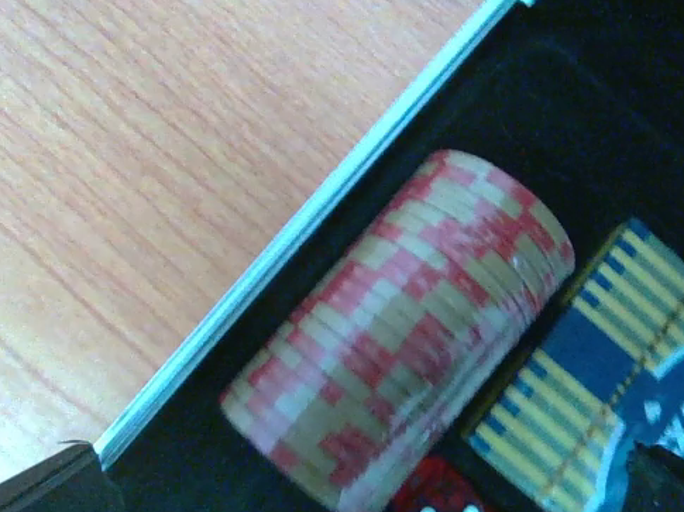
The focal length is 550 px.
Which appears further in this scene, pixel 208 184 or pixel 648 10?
pixel 208 184

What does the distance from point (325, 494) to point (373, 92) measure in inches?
4.01

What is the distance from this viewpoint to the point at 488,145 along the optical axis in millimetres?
125

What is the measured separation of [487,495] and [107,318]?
3.84 inches

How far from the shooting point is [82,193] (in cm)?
13.8

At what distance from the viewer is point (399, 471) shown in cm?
10.1

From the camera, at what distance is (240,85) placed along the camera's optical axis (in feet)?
0.477

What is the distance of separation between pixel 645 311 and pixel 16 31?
165 mm

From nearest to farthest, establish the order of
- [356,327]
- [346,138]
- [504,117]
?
[356,327] → [504,117] → [346,138]

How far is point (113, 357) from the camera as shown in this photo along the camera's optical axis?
0.438ft

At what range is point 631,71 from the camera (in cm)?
11.4

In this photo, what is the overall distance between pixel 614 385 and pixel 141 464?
0.351 ft

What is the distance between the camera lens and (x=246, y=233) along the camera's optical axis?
14.1cm

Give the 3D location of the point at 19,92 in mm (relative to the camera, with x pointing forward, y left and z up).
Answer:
(139, 79, 40)

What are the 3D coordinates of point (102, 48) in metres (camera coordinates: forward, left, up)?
(0.143, 0.060, 0.052)

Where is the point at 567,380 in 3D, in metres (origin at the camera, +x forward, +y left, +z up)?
(0.119, -0.050, -0.027)

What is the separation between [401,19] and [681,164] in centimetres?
8.1

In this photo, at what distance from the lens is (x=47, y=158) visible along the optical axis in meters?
0.138

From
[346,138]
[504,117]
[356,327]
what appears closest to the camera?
[356,327]

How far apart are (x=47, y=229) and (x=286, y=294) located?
0.065m

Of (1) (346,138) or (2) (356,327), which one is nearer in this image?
(2) (356,327)

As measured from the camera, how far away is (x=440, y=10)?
15.4 centimetres

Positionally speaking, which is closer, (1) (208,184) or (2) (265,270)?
(2) (265,270)
